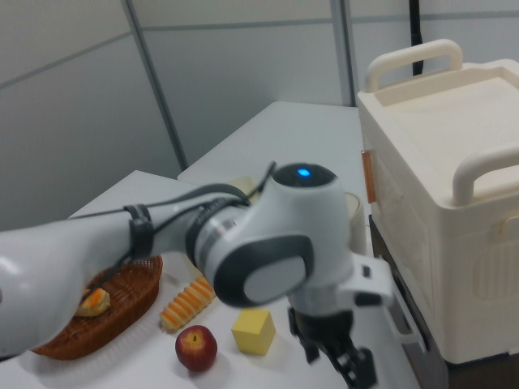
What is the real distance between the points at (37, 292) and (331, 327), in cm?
34.4
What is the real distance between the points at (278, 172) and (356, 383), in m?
0.311
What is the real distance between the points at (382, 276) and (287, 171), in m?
0.178
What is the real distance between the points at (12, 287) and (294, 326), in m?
0.419
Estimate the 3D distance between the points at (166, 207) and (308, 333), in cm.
23.7
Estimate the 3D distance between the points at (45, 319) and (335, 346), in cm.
36.5
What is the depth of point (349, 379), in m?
0.640
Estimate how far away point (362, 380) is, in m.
0.612
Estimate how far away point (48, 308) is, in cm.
41.2
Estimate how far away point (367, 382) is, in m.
0.631
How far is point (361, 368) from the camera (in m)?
0.605
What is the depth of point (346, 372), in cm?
64.0
